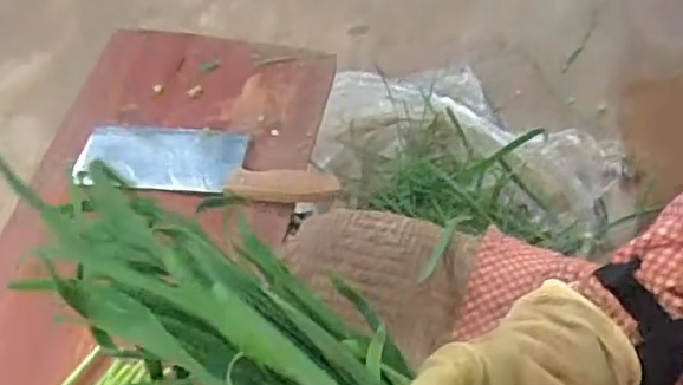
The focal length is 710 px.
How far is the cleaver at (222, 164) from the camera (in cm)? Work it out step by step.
Edges: (75, 162), (341, 186)
Actual size ≈ 27.3 cm
Size in the image = √((341 − 75)² + (186 − 162)²) = 267 px
Distance = focal length × actual size / size in the image = 710 × 27.3 / 267 = 72.6 cm
